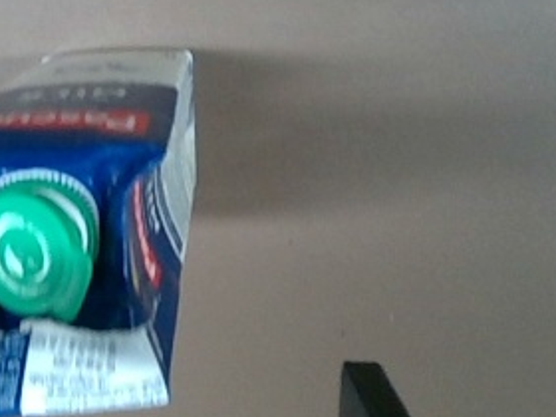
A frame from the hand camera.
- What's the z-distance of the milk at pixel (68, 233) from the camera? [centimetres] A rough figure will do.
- It's about 18cm away.
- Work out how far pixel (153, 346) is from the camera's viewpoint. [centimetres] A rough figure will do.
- Around 20cm.
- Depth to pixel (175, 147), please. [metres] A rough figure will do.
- Roughly 0.24m.
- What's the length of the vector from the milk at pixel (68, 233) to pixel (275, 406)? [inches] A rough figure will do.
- Around 11in, point to point.
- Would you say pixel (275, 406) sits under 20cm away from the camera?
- no
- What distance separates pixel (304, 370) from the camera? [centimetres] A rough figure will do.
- About 43cm from the camera.
